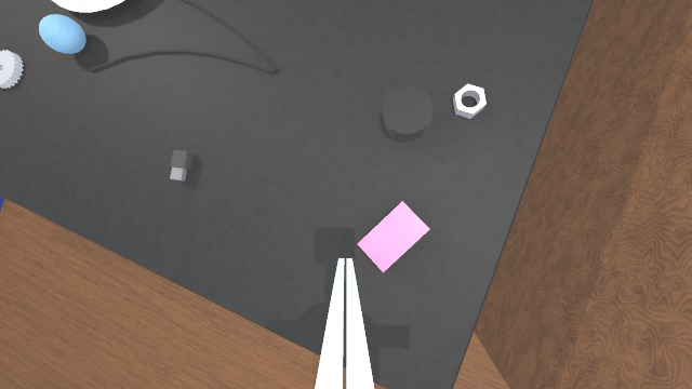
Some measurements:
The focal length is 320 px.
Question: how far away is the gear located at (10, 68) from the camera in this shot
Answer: 41.4 centimetres

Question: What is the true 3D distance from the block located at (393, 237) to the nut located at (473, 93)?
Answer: 15.6 centimetres

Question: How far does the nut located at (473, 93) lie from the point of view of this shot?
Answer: 29.9 centimetres

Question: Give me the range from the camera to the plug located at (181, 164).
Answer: 34.5 centimetres

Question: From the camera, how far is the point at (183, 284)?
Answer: 34.6 centimetres

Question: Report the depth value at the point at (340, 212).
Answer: 32.0 centimetres

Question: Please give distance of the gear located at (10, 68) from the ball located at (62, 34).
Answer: 11.8 centimetres

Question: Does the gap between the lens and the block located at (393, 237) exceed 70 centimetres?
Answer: No

